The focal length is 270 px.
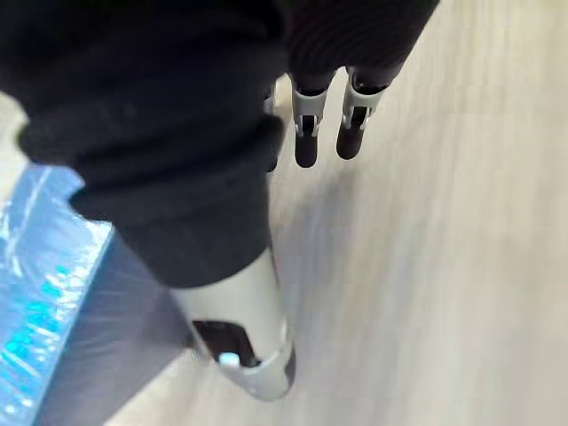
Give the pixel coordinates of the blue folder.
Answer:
(44, 302)

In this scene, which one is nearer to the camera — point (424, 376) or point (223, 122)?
point (223, 122)

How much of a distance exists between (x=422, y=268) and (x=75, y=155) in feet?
0.490

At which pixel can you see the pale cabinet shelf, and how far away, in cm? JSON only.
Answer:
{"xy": [427, 265], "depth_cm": 13.9}

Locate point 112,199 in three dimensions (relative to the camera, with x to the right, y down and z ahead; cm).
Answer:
(-3.0, -0.4, 4.9)

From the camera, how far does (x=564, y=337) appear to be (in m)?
0.111

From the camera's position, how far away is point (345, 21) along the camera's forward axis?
0.063 m

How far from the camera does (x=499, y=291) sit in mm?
124

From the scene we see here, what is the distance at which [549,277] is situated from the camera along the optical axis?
0.118 metres

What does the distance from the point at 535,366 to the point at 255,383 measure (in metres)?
0.122

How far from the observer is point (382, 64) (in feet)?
0.263

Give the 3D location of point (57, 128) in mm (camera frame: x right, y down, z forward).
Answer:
(-35, -15, 44)

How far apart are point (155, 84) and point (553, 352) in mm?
171

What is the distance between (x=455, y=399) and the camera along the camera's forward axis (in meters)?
0.121

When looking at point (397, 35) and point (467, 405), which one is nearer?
point (397, 35)

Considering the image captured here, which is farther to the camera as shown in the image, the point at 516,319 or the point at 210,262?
the point at 516,319

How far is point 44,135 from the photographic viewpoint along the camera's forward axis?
4.5cm

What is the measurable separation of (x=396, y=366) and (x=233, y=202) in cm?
12.9

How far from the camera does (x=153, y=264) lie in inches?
2.37
